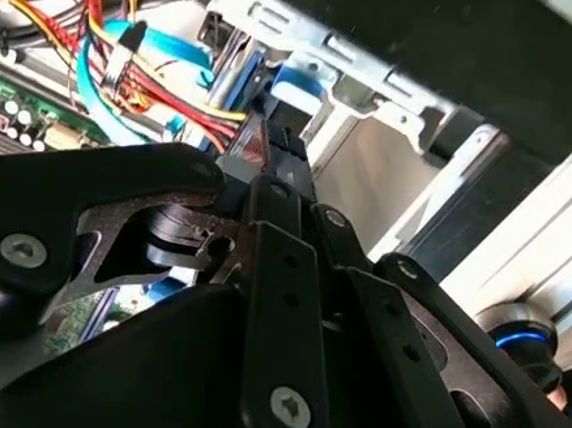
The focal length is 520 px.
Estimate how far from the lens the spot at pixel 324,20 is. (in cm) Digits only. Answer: 14.4
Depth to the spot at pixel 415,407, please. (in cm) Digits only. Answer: 7.6
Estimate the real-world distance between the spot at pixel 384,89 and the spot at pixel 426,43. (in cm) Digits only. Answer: 1.9
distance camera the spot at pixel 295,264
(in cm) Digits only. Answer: 9.5
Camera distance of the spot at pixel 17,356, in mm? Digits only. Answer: 68
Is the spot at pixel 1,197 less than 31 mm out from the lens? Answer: no
